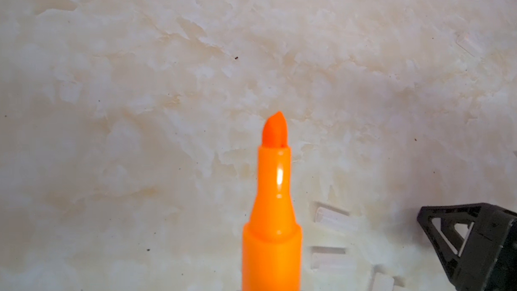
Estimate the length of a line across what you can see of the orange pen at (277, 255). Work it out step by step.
True span ≈ 1.4 cm
Opposite edges: (242, 255), (300, 256)
Apparent span = √((300 − 242)² + (256 − 255)²) = 58 px
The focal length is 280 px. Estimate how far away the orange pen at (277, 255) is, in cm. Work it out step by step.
Distance from the camera = focal length × true span ÷ apparent span = 280 × 1.4 ÷ 58 = 6.8 cm
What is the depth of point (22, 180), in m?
0.190
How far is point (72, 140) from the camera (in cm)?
20.7
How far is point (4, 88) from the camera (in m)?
0.201
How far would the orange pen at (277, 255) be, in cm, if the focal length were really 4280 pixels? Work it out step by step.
Distance from the camera = focal length × true span ÷ apparent span = 4280 × 1.4 ÷ 58 = 103.3 cm
